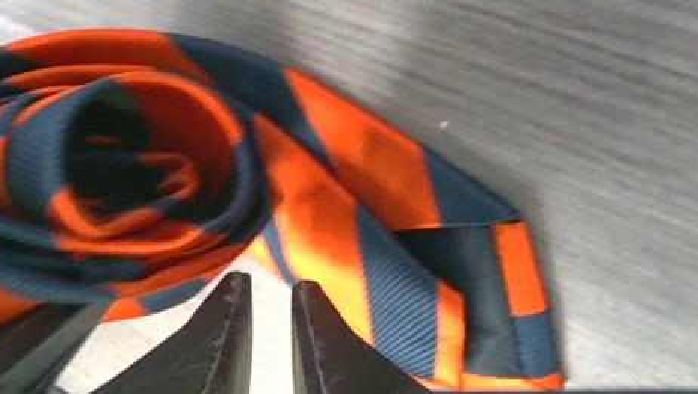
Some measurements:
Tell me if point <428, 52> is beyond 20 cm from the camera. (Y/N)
N
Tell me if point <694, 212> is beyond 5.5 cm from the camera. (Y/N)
Y
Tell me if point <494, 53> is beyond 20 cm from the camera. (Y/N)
N
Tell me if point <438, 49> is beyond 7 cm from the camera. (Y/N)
Y
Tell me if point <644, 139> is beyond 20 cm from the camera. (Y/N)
N
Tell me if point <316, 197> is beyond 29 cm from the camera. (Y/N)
N
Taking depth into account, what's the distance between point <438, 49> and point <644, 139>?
Around 4.1 cm
